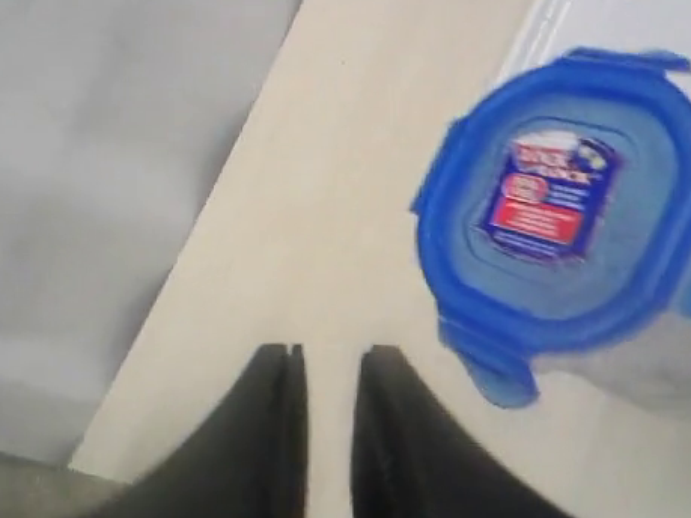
**Question:** ok so pixel (592, 410) and pixel (429, 482), which one is further away from the camera in this shot
**Answer:** Pixel (592, 410).

**Question:** ok so pixel (488, 417) and pixel (110, 332), which one is further away from the camera in this shot
**Answer:** Pixel (110, 332).

**Question:** What is the distance between the camera and pixel (127, 297)? (Unit: cm)
**Answer:** Approximately 59.2cm.

**Question:** How far away from the viewer does pixel (303, 53) sit? (Unit: cm)
**Answer:** Approximately 59.8cm.

**Question:** From this vantage point, how far off is pixel (173, 202)? (Unit: cm)
**Answer:** Approximately 59.4cm.

